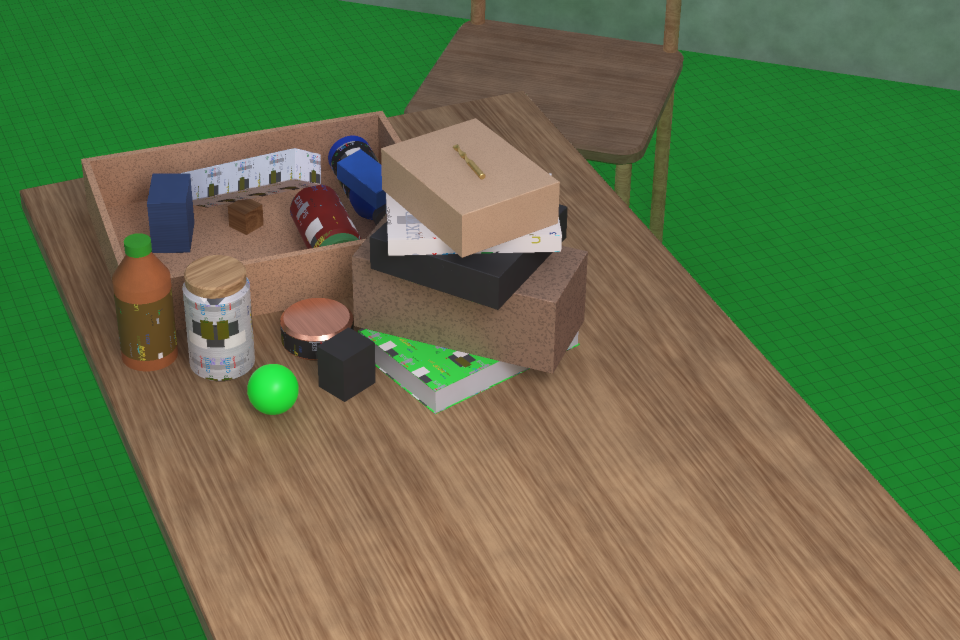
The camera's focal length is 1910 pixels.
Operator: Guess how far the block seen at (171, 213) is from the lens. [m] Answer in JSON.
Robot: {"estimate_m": 2.35}
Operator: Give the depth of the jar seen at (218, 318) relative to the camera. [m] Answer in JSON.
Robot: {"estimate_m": 2.12}
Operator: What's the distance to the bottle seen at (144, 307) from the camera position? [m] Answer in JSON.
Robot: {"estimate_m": 2.14}
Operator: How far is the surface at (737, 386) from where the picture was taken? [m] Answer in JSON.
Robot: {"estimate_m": 2.18}
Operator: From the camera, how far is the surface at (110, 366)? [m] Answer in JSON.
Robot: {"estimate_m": 2.20}
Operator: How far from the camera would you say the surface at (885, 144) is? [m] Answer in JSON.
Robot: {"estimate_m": 4.24}
